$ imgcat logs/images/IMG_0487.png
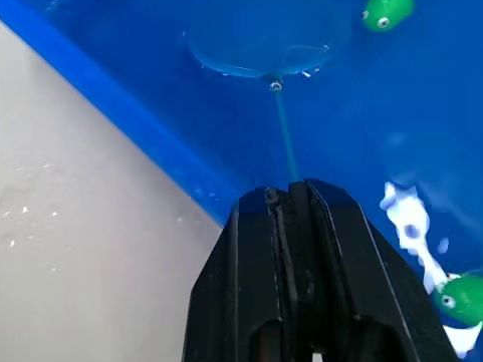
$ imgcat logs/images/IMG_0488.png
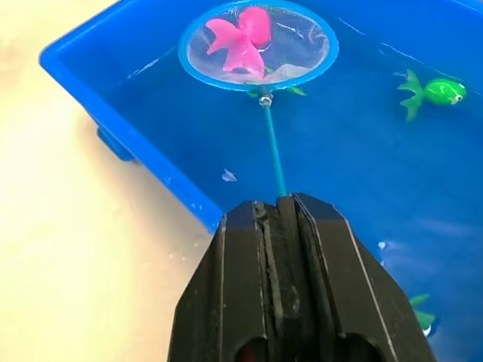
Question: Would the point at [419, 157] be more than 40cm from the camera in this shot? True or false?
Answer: False

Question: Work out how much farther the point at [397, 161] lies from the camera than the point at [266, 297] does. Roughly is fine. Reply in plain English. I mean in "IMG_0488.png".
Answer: I'd say 16cm.

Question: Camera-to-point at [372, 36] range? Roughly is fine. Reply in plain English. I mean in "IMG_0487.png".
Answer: Around 16cm.

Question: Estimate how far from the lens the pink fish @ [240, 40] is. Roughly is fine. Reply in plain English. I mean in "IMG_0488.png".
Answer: The camera is 22cm from the pink fish @ [240, 40].

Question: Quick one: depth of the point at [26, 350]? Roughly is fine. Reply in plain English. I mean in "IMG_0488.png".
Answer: 23cm or so.

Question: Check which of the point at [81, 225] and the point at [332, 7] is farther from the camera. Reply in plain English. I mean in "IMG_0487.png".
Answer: It's the point at [81, 225].

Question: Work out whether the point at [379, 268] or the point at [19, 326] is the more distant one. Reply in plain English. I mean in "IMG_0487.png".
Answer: Probably the point at [19, 326].

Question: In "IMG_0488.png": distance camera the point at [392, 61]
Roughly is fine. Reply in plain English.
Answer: Somewhere near 25cm.

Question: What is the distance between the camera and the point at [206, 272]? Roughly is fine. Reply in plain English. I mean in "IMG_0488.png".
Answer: It's roughly 7cm from the lens.

